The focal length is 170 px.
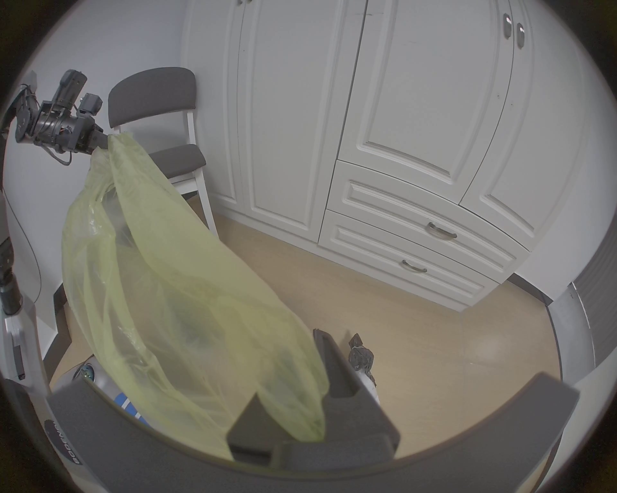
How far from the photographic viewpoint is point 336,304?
617 millimetres

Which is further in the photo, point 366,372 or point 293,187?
point 293,187

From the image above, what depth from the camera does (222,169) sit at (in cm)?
68.1

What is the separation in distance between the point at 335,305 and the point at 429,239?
0.41 meters

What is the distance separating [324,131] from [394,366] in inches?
31.22

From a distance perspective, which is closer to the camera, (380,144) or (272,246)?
(380,144)

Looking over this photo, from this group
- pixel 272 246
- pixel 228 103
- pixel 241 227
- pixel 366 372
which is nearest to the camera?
pixel 366 372

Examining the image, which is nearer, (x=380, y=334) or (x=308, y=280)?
(x=380, y=334)

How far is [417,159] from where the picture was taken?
372 millimetres

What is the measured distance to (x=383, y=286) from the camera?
0.70 metres

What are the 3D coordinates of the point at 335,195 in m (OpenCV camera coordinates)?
(0.094, -0.175, 0.548)

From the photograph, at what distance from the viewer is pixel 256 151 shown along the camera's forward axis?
56.0cm

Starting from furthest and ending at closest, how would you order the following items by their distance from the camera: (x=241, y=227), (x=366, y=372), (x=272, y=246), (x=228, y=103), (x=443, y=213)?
(x=241, y=227)
(x=272, y=246)
(x=228, y=103)
(x=443, y=213)
(x=366, y=372)

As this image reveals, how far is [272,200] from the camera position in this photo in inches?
26.88

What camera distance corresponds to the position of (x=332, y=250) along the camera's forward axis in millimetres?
727

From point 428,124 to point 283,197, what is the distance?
1.779 feet

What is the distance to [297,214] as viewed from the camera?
2.213 feet

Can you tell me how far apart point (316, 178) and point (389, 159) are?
24.3 cm

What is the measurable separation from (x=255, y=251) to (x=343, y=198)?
46.2cm

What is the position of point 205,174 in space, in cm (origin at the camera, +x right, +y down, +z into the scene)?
(-53.8, -38.0, 74.7)

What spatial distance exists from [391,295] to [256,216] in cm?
72.5

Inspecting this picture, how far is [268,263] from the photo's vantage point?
2.354ft

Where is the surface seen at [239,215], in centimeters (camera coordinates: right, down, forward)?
(-37.0, -16.7, 84.7)
